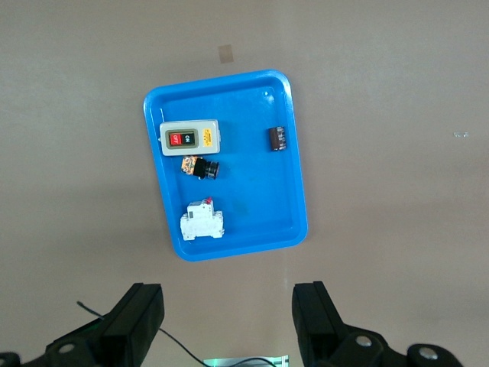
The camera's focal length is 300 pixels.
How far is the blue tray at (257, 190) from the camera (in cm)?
56.3
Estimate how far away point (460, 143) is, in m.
0.576
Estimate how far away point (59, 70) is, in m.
0.534
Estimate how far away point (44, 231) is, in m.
0.594
